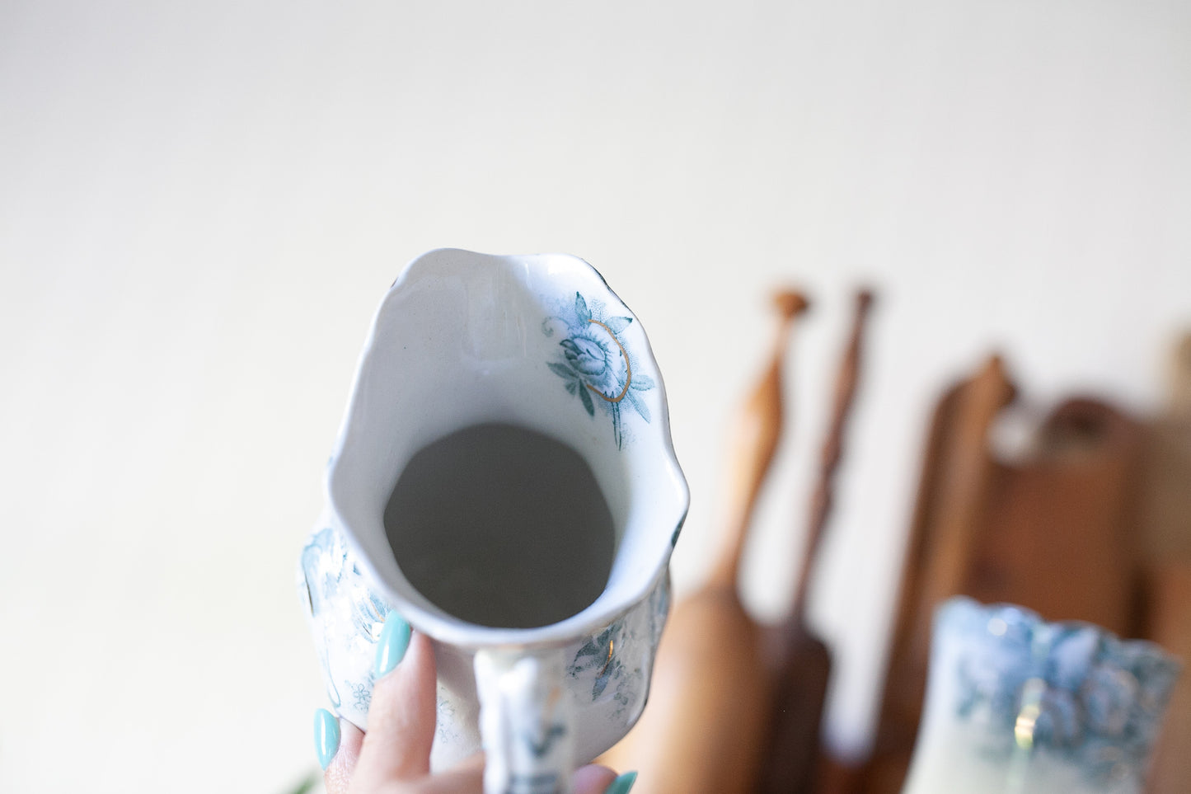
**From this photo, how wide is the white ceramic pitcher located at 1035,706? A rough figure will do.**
Roughly 8 centimetres.

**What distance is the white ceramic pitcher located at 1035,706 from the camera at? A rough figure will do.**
43 centimetres, roughly.

